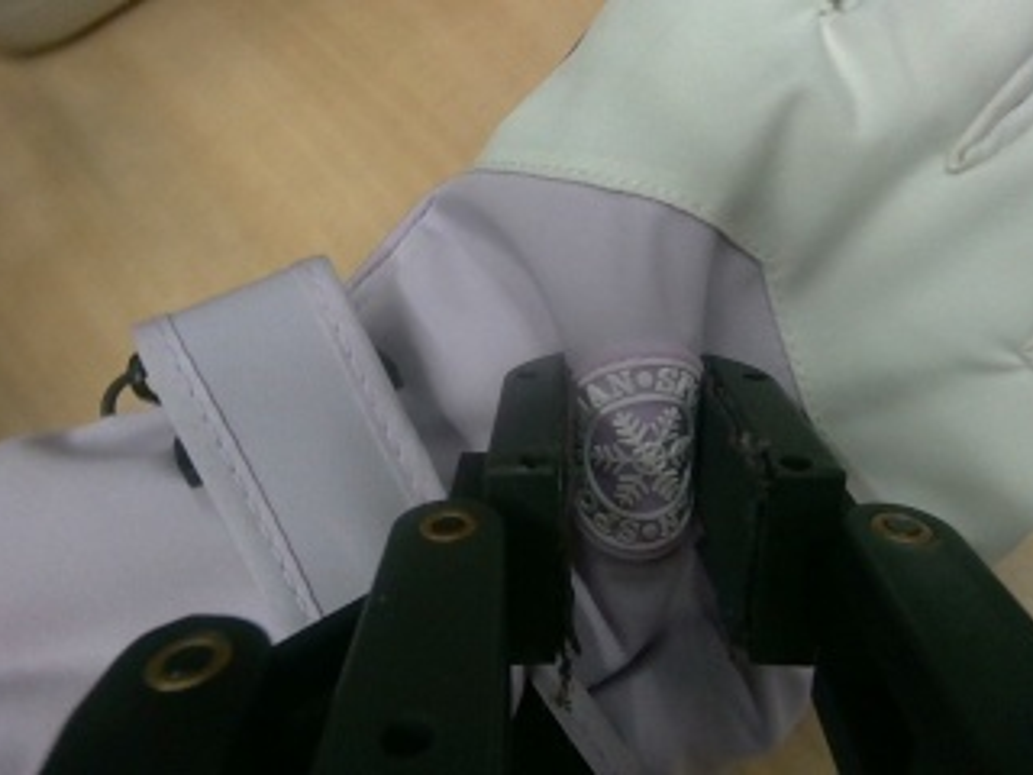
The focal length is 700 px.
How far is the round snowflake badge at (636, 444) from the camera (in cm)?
9.9
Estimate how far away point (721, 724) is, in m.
0.108
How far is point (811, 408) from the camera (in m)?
0.148
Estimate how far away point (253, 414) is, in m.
0.090
